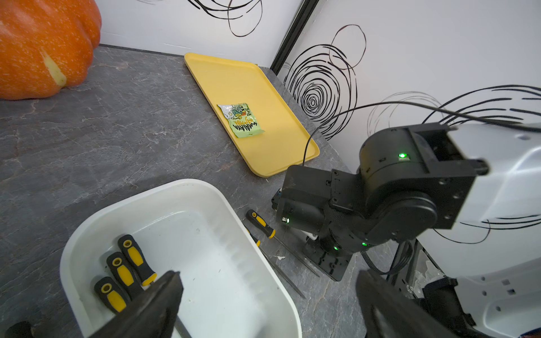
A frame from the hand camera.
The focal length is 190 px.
camera-to-box at <208, 270> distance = 263 mm.
camera-to-surface at <243, 305> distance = 262 mm.
camera-to-surface at <265, 106> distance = 561 mm.
